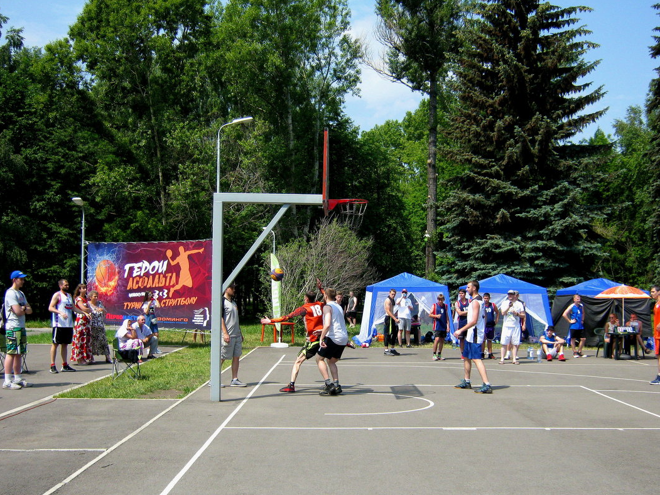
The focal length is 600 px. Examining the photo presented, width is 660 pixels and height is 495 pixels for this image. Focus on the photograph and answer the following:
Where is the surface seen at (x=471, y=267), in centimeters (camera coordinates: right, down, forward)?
(700, 101, 2949)

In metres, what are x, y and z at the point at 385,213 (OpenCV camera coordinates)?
(4.07, -2.47, 43.92)

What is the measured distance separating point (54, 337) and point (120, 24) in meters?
26.8

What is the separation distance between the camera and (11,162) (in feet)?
108

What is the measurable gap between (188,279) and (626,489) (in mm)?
15181

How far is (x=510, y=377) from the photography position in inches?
541

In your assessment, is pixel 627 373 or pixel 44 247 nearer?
pixel 627 373

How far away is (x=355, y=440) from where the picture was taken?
301 inches

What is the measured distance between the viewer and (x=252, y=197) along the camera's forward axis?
10.2 m

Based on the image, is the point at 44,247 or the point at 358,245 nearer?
the point at 358,245

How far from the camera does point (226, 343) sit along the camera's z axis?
36.3ft

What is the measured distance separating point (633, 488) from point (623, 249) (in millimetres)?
49596

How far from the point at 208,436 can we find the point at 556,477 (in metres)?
4.22

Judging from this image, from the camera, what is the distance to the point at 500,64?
28534 millimetres

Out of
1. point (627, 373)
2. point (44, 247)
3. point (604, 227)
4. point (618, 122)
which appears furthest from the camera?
point (618, 122)

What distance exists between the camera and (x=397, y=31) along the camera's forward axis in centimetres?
3393

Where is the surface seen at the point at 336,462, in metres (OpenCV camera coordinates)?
(0.08, 2.38, 6.64)

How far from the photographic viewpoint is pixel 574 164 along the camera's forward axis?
1107 inches

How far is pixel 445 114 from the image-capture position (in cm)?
3197

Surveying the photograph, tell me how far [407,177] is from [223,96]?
26.5 metres

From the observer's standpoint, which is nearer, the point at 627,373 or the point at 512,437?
the point at 512,437

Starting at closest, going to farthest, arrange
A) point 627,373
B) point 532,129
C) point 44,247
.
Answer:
point 627,373
point 532,129
point 44,247

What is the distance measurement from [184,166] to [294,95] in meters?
7.45
